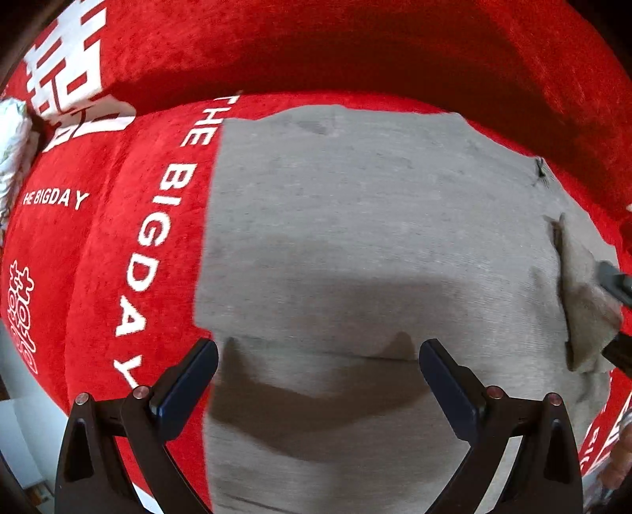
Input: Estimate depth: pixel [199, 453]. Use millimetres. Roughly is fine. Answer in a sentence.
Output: Relative to the camera, pixel [199, 453] sits at a depth of 113 mm.
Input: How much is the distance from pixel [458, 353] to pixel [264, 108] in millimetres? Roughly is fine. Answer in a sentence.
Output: Pixel [458, 353] and pixel [264, 108] are 255 mm apart.
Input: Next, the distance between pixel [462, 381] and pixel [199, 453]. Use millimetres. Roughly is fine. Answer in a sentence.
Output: Pixel [462, 381] and pixel [199, 453] sit about 166 mm from each other.
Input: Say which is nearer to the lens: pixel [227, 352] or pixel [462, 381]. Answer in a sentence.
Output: Of pixel [227, 352] and pixel [462, 381], the one in front from the camera's view is pixel [462, 381].
